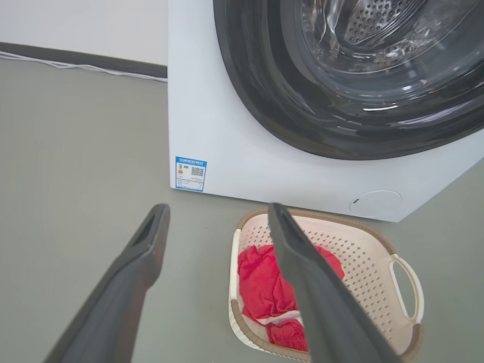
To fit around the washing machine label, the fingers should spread 6.7 centimeters.
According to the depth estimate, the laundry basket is 49.5 centimeters from the camera.
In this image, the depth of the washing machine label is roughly 56.2 centimeters.
